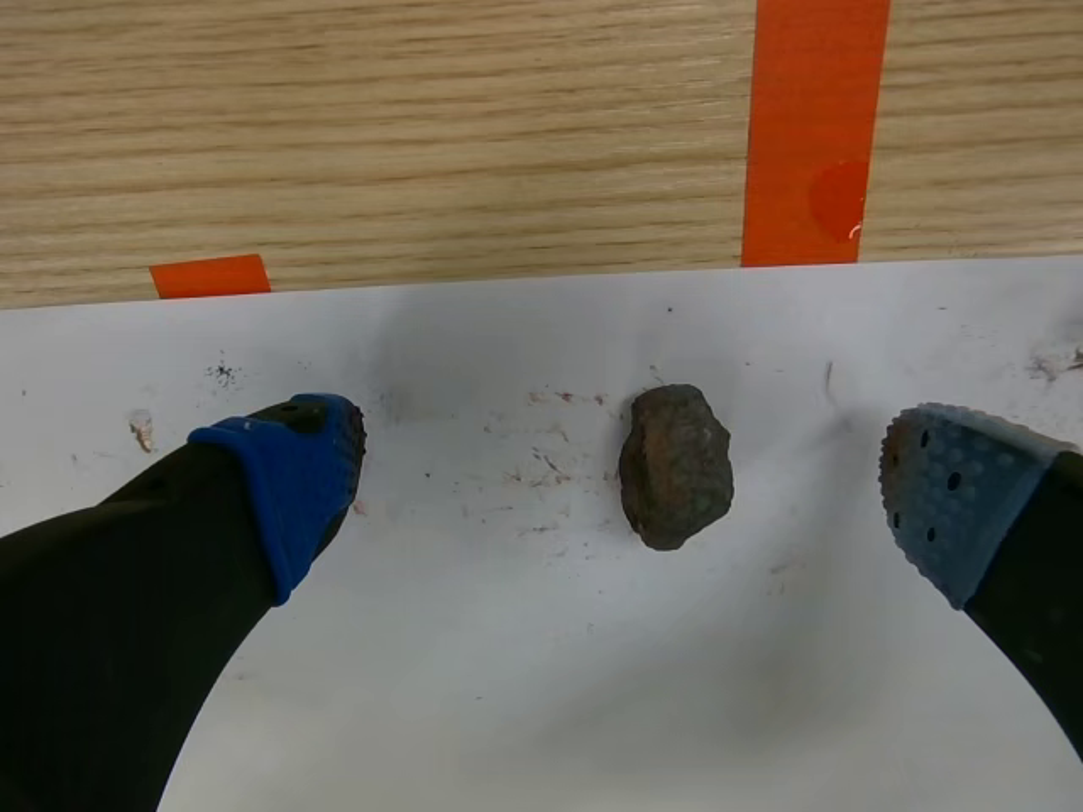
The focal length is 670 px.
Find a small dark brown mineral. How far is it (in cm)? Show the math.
Pixel: (677, 466)
Opposite edges: (669, 384), (681, 545)
Span in the image = √((681 - 669)² + (545 - 384)²) = 161 px
True span ≈ 3.0 cm
Distance = focal length · true span / span in the image = 670 · 3.0 / 161 = 12.5 cm
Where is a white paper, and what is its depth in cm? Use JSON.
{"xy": [510, 679], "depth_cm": 15.6}
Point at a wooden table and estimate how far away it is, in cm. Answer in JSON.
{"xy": [340, 137], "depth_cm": 11.1}
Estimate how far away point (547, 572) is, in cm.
14.5
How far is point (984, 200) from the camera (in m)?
0.117
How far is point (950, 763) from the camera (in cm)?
16.9
